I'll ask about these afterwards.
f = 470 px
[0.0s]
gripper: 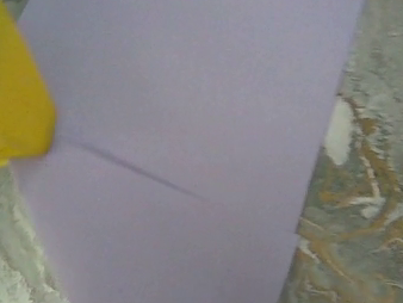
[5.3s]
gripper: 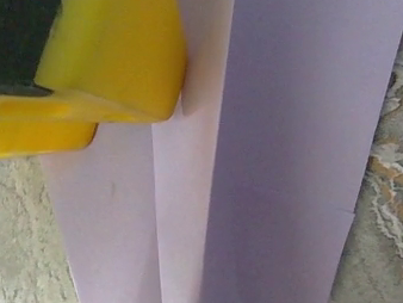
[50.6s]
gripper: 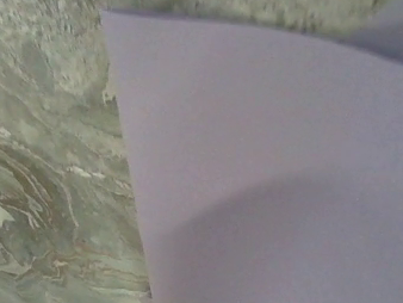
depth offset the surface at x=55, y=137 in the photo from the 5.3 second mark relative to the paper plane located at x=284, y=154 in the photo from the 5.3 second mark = 2.8 centimetres
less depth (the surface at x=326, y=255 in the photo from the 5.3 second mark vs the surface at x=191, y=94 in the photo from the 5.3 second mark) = The surface at x=326, y=255 in the photo from the 5.3 second mark
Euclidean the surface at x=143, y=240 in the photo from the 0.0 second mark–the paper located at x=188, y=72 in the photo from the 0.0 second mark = 5.8 centimetres
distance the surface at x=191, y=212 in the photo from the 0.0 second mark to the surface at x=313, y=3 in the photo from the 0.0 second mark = 7.9 centimetres
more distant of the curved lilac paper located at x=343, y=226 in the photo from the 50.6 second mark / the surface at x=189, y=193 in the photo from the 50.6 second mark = The surface at x=189, y=193 in the photo from the 50.6 second mark
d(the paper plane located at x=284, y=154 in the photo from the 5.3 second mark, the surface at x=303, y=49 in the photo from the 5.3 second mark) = 2.3 centimetres
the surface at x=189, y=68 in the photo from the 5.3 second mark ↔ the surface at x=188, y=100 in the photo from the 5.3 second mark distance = 0.8 centimetres
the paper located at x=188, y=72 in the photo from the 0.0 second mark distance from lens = 15.8 centimetres
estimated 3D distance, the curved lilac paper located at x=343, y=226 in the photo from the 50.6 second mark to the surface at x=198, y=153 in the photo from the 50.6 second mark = 3.7 centimetres
